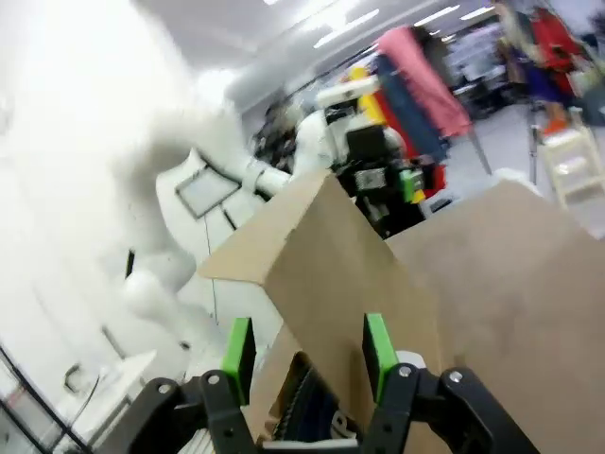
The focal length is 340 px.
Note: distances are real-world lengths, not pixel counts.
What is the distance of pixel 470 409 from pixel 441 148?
182.8 centimetres

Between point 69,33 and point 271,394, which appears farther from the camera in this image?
point 69,33

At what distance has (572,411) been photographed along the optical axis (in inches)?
7.83

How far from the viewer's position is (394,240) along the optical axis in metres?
0.789

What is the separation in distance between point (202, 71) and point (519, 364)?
362.7cm

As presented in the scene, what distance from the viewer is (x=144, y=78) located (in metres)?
1.561

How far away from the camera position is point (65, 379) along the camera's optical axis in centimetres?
108.2

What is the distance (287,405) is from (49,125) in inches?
51.77

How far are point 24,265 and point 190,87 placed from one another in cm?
142.1

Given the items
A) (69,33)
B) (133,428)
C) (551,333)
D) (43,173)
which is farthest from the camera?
(69,33)

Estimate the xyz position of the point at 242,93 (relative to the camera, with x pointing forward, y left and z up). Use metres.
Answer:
(4.450, 0.848, 1.970)

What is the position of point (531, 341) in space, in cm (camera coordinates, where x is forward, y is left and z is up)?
(30.3, -25.0, -11.7)

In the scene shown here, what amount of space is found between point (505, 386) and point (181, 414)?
31.7 cm

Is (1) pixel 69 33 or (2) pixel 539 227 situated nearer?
(2) pixel 539 227

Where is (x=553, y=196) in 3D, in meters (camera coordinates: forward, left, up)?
(2.000, -1.806, 0.277)

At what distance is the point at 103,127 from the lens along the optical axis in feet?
4.065

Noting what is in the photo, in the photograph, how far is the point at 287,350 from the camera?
2.005 ft

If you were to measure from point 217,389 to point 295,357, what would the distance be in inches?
12.19

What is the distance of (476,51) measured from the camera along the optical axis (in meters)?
4.763

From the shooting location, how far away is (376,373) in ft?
0.379

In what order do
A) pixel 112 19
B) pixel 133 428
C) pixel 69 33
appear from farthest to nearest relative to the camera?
pixel 112 19 → pixel 69 33 → pixel 133 428

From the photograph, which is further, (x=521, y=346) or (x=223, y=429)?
(x=521, y=346)

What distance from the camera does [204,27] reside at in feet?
8.061
